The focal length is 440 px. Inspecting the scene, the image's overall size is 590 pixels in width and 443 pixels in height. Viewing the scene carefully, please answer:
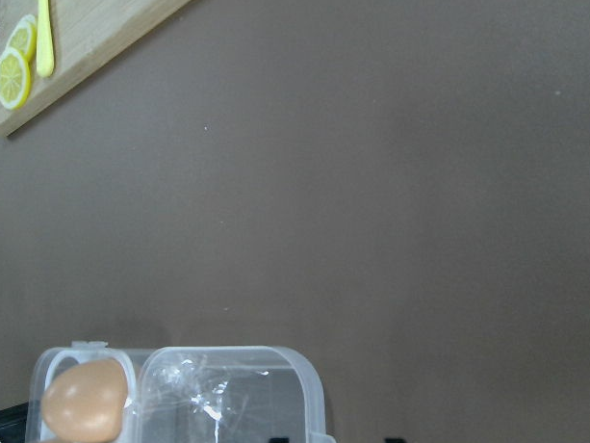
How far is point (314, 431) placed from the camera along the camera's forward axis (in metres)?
0.20

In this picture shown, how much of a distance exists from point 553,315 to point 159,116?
27.2 cm

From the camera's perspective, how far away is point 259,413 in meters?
0.22

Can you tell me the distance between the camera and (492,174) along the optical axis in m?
0.18

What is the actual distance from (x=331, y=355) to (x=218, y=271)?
0.287 feet

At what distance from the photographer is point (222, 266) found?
260 millimetres

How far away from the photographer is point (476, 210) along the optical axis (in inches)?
7.18

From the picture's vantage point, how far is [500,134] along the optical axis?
18.2cm

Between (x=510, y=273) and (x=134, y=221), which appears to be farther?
(x=134, y=221)

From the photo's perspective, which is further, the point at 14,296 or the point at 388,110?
the point at 14,296

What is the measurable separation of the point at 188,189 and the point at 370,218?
0.13 m

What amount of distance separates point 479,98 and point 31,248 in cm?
38.6

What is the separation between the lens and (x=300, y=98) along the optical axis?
24.7 centimetres

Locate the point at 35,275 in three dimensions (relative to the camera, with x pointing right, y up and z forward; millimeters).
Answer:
(-225, -47, 387)

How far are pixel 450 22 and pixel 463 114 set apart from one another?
1.80 inches

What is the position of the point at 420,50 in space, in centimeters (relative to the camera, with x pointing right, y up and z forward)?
(5.9, 8.1, 21.0)

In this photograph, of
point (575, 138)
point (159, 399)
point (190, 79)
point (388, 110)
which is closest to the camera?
point (575, 138)

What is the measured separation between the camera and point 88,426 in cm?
22.5

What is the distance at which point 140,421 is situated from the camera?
0.23 m

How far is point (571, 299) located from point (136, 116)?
11.90 inches

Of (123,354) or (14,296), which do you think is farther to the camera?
(14,296)

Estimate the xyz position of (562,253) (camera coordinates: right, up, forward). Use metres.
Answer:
(0.098, -0.012, 0.162)

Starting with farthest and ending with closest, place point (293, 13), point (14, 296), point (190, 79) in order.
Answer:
point (14, 296) → point (190, 79) → point (293, 13)
